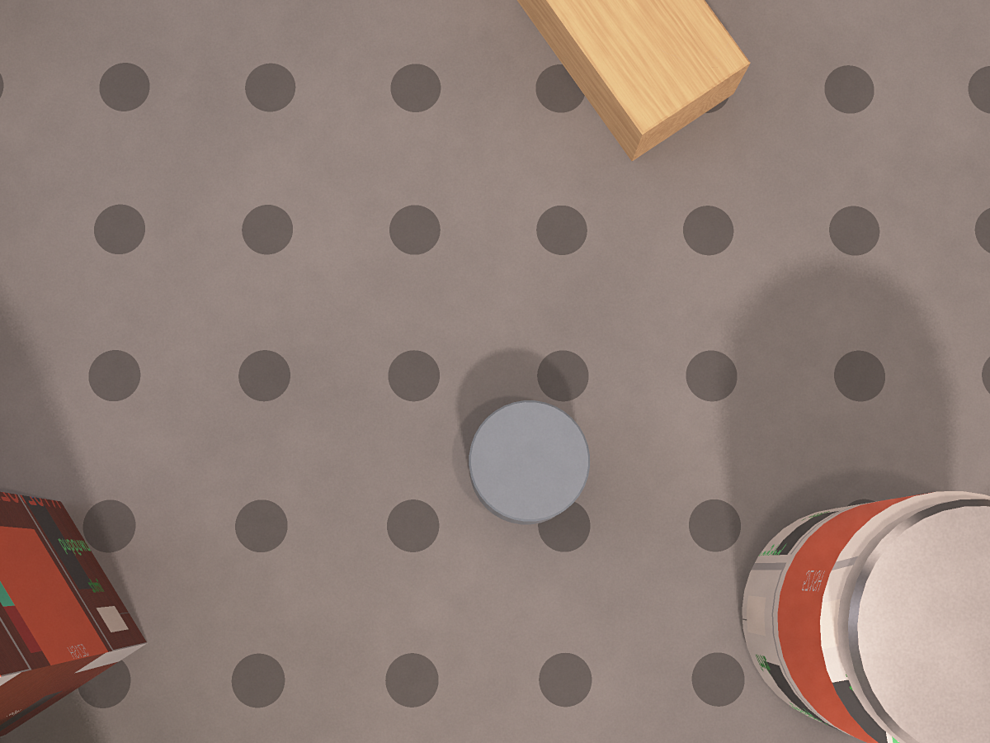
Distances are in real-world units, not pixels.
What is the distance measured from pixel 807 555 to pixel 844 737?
0.359 feet

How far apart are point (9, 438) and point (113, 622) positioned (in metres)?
0.09

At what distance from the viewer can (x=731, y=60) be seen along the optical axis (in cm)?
51.0

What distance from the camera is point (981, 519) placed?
0.38m

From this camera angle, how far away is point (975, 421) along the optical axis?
1.738ft

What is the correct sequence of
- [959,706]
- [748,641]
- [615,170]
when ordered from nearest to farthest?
[959,706] → [748,641] → [615,170]

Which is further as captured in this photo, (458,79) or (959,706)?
(458,79)

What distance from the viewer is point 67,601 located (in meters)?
0.45

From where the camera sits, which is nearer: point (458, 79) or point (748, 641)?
point (748, 641)

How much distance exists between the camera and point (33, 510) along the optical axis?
0.48m

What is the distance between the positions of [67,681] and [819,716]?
243 millimetres

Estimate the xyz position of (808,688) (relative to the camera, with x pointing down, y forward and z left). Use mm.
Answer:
(95, 432, -94)

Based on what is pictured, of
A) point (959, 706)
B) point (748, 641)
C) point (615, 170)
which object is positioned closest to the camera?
point (959, 706)

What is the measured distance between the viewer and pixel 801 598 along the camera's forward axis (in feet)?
1.39

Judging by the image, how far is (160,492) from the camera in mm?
522

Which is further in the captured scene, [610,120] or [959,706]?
[610,120]

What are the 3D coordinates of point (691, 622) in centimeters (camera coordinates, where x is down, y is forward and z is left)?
(9.1, 51.8, -7.1)

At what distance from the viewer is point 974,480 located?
52.7 cm

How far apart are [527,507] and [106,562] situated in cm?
15.6

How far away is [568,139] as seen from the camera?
1.778 ft

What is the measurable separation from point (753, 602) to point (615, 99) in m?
0.18

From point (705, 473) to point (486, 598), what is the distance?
0.302 feet

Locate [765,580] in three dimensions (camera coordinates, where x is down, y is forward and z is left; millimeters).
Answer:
(70, 484, -91)
